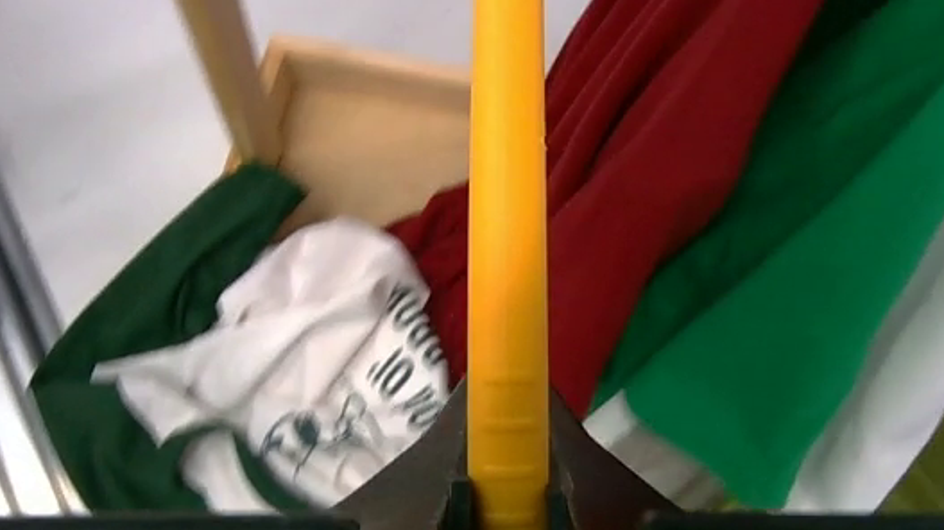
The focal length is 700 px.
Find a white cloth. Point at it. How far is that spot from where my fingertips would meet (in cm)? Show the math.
Where the fingertips would meet: pixel (507, 392), depth: about 14.9 cm
White cloth: pixel (319, 364), depth: about 47.6 cm
Ahead = object depth - fingertip depth = 47.6 - 14.9 = 32.7 cm
Right of the fingertips: about -13.1 cm
Down from the fingertips: about 2.3 cm
Total distance = sqrt(ahead^2 + right^2 + down^2) = sqrt(32.7^2 + (-13.1)^2 + 2.3^2) = 35.3 cm
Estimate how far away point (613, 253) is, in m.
0.231
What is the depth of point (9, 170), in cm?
58.7
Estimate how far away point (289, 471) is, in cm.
48.1
